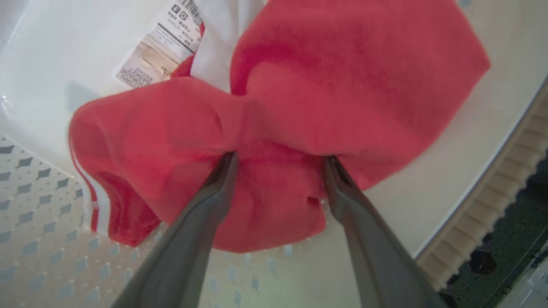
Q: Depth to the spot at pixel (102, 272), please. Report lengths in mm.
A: ~113 millimetres
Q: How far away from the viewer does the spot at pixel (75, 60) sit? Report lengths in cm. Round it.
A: ~13 centimetres
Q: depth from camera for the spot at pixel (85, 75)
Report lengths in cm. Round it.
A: ~14 centimetres
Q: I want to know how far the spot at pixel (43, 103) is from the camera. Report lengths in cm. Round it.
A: ~13 centimetres
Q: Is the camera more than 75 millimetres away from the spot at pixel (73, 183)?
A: yep
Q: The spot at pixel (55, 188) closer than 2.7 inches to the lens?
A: nope
